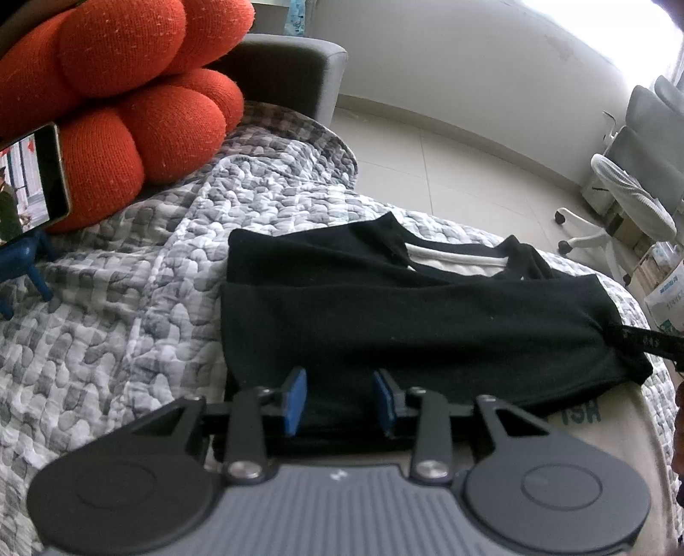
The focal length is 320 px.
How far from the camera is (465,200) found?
123.9cm

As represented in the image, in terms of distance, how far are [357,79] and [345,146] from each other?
1.550 m

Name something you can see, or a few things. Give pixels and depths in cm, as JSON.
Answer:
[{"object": "shirt", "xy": [406, 325], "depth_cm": 19.5}, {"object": "quilt", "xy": [128, 300], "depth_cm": 19.1}]

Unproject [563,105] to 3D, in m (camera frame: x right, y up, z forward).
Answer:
(1.450, 1.259, 1.370)

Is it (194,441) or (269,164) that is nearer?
(194,441)

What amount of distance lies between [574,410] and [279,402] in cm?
23.4

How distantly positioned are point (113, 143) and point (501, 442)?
326 millimetres

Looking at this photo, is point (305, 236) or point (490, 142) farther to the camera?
point (490, 142)

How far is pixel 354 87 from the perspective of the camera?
1.620 meters

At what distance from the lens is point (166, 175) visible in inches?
10.30

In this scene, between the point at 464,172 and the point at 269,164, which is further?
the point at 464,172

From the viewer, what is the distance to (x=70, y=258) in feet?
0.681

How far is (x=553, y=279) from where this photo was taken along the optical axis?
275 millimetres

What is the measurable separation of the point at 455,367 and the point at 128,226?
0.291 meters

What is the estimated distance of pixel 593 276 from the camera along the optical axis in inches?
11.63

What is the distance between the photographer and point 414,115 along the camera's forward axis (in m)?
1.690

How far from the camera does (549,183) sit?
1.710 m

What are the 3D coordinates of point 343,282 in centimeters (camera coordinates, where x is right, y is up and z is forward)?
(0.4, 1.2, 21.2)
